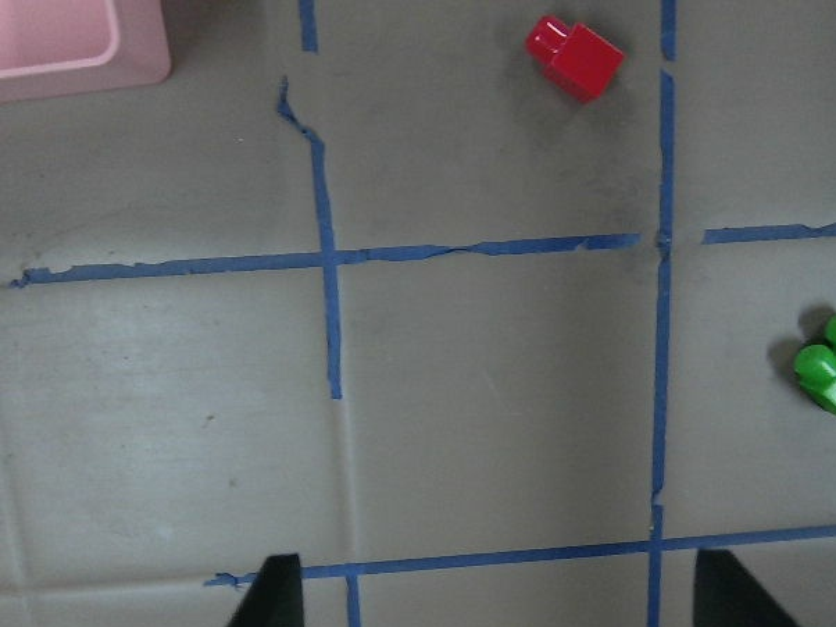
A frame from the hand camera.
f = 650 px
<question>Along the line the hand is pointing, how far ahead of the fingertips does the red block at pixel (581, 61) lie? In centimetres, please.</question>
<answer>Approximately 26.2 cm.</answer>
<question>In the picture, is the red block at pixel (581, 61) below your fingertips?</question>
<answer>No.</answer>
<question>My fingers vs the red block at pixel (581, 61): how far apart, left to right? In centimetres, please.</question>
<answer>It's 6.9 cm right.</answer>
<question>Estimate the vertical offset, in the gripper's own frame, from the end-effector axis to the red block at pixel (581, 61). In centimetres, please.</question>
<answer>You'd move 20.1 cm up.</answer>
